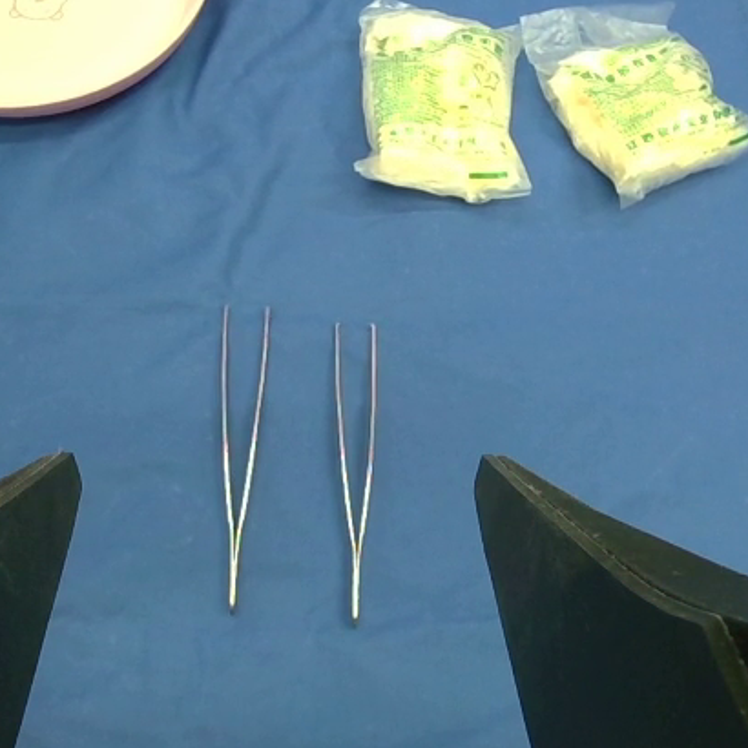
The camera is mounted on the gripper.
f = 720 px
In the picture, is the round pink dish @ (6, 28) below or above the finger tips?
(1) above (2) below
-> (1) above
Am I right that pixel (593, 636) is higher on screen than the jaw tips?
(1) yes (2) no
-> (2) no
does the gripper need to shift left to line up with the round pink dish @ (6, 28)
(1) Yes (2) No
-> (1) Yes
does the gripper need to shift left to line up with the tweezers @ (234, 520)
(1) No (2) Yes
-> (2) Yes
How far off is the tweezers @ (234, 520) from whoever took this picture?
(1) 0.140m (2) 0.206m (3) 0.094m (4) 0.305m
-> (4) 0.305m
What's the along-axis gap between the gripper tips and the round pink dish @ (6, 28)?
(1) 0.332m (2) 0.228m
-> (1) 0.332m
